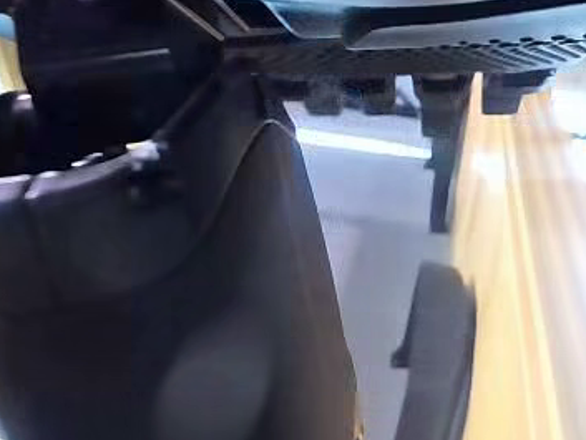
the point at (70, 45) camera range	6.2 cm
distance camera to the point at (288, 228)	7.5 cm
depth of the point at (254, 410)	6.9 cm
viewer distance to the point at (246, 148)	7.0 cm
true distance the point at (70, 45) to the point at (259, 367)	4.6 cm
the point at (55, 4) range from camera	6.3 cm
